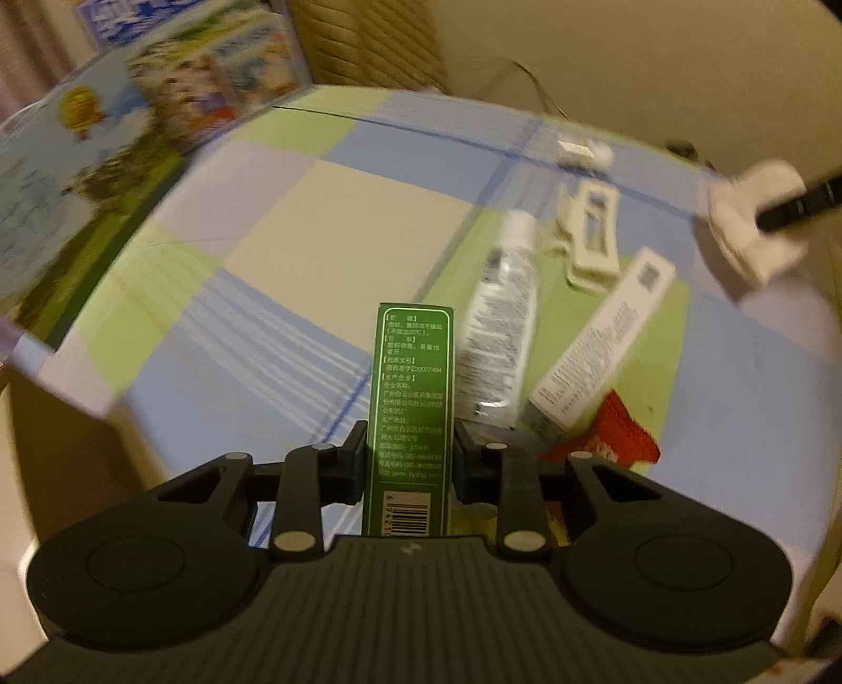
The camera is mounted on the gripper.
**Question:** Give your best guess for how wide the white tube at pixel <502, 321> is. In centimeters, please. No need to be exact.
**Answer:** 4 cm.

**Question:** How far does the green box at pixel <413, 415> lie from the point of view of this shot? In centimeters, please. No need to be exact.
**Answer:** 13 cm.

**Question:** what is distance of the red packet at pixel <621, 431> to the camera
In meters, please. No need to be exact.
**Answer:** 0.16 m.

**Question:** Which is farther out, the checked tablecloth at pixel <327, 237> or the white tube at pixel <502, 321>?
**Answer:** The checked tablecloth.

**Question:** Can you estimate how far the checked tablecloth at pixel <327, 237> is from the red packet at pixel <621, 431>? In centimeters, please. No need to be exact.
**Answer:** 24 cm.

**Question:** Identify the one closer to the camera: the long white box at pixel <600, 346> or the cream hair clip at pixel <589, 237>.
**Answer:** The long white box.

